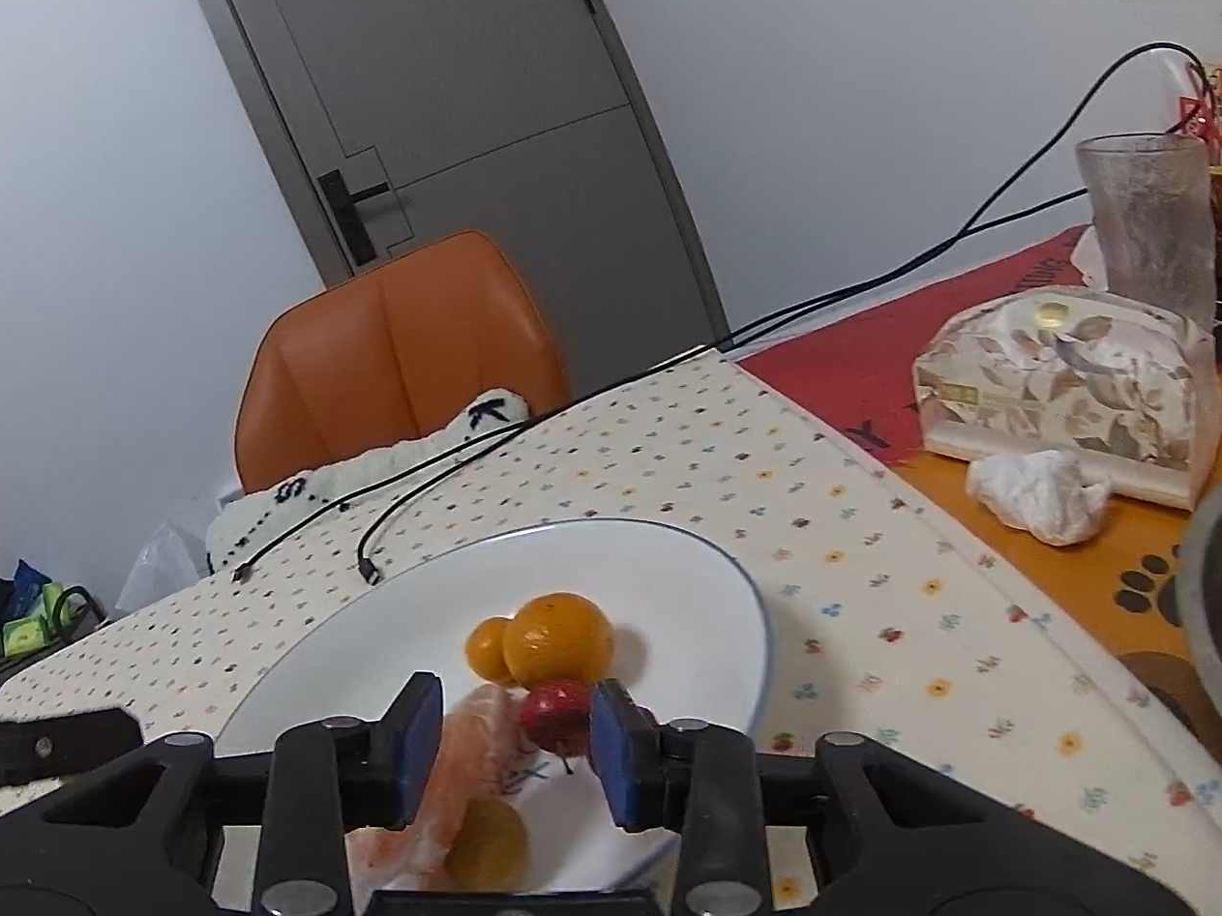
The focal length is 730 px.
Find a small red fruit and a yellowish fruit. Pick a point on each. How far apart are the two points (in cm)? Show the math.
Small red fruit: pixel (556, 715), depth ≈ 22.0 cm
Yellowish fruit: pixel (489, 843), depth ≈ 18.5 cm
Gap across the image ≈ 3.5 cm
Depth gap = 22.0 - 18.5 = 3.5 cm
Distance = √(gap across the image² + depth gap²) = √(3.5² + 3.5²) = 4.9 cm
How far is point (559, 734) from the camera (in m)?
0.220
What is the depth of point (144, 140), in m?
1.410
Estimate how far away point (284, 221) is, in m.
1.550
